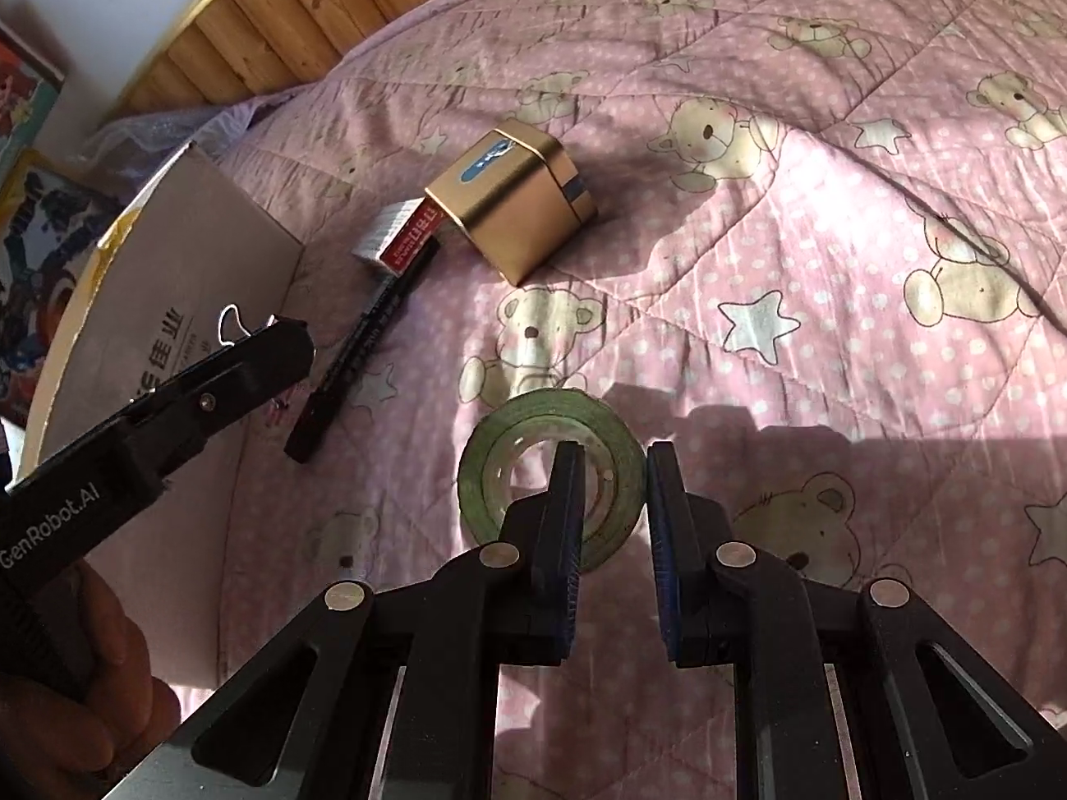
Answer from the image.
<question>Is the cardboard box seen at column 193, row 246 closer to the image's left edge than to its right edge?
(1) yes
(2) no</question>
<answer>(1)</answer>
<question>If this photo were mirrored left to right, would the part of the cardboard box seen at column 193, row 246 end up on the left half?
(1) no
(2) yes</question>
<answer>(1)</answer>
